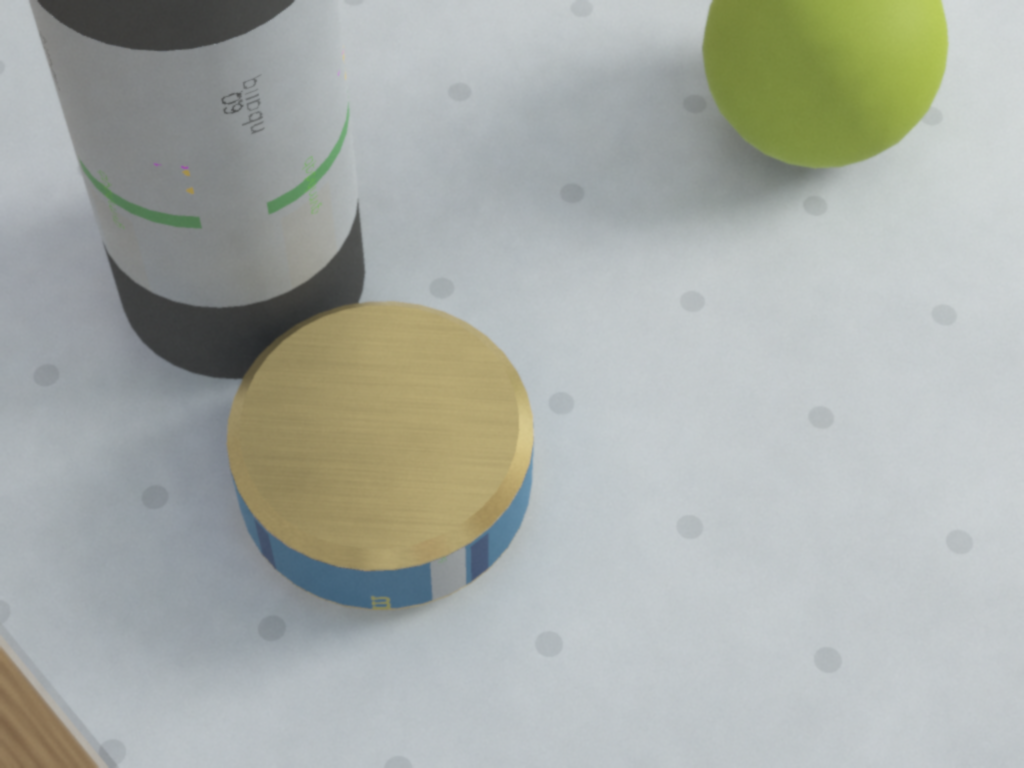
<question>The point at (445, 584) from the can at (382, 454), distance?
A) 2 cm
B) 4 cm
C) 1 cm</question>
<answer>B</answer>
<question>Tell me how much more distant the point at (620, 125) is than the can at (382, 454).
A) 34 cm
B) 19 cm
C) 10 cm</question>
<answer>C</answer>
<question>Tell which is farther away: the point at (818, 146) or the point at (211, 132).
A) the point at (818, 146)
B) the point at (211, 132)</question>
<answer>A</answer>
